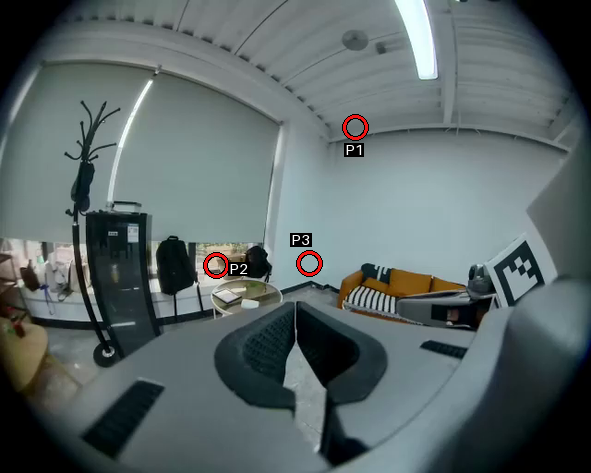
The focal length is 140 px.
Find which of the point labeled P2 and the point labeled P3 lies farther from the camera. point labeled P3
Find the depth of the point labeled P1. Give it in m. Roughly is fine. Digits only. 2.1
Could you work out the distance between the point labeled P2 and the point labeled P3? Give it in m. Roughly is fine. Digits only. 1.6
